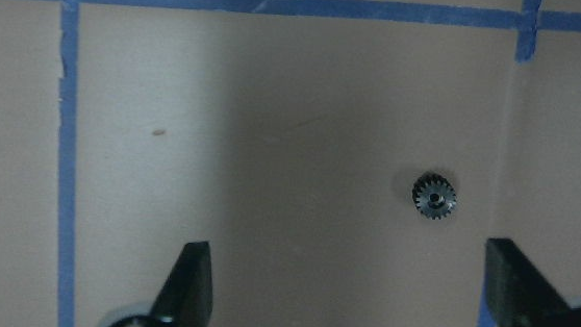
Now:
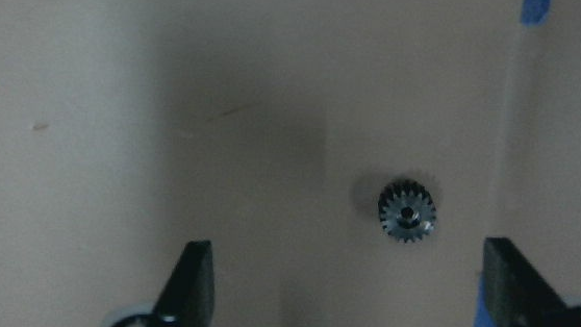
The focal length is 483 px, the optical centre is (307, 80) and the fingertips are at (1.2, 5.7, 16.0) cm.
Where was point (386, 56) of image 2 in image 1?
[419, 83]
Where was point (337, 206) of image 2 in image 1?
[381, 193]
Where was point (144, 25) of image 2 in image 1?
[242, 58]
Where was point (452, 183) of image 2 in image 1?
[467, 176]
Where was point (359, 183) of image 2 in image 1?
[398, 176]
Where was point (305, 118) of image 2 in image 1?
[358, 127]
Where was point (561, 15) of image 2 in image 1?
[544, 55]
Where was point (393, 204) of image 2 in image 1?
[425, 191]
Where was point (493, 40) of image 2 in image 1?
[495, 72]
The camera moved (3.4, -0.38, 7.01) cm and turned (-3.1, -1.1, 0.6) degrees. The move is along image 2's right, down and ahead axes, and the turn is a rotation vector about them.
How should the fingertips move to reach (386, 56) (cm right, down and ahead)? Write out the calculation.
Same point in image 1: (419, 83)
Lens distortion: small
Corrected for the turn = (419, 83) rotated by (3.1, 1.1, -0.6) degrees = (429, 56)
Shift in x = 429 - 386 = 43 px
Pixels from centre = 429 - 307 = 122 px
Depth = (focal length * move right - pixels from centre * move ahead) / shift = (483 * 3.4 - 122 * 7.01) / 43 = (1642.2 - 855.22) / 43 = 786.98 / 43 = 18.3 cm
Right of the camera = (x - centre x) * depth / focal length = (386 - 307) * 18.3 / 483 = 3.0 cm
Down from the camera = (y - centre y) * depth / focal length = (56 - 80) * 18.3 / 483 = -0.9 cm
Offset = (right, down, depth) - fingertips = (3.0, -0.9, 18.3) - (1.2, 5.7, 16.0) = (1.8, -6.6, 2.3) cm
Is that point where the fingertips would close? no
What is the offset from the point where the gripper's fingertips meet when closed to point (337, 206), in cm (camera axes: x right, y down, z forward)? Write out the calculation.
Same point in image 1: (381, 193)
Lens distortion: small
Corrected for the turn = (381, 193) rotated by (3.1, 1.1, -0.6) degrees = (391, 165)
Shift in x = 391 - 337 = 54 px
Pixels from centre = 391 - 307 = 84 px
Depth = (focal length * move right - pixels from centre * move ahead) / shift = (483 * 3.4 - 84 * 7.01) / 54 = (1642.2 - 588.84) / 54 = 1053.36 / 54 = 19.5 cm
Right of the camera = (x - centre x) * depth / focal length = (337 - 307) * 19.5 / 483 = 1.2 cm
Down from the camera = (y - centre y) * depth / focal length = (206 - 80) * 19.5 / 483 = 5.1 cm
Offset = (right, down, depth) - fingertips = (1.2, 5.1, 19.5) - (1.2, 5.7, 16.0) = (0.0, -0.6, 3.5) cm
Is that point where the fingertips would close? no
